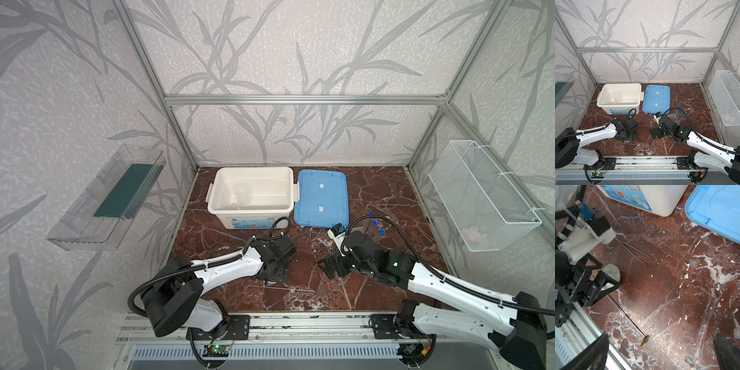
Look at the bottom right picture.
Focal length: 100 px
> How big is the sideways gap from the hand to the thin rod at pixel column 626, row 316, and which way? Report lengths in millimeters.
left 79 mm
> Moving forward 200 mm along where it's aimed, does the hand stay short of the thin rod at pixel column 626, row 316? (yes/no)
no
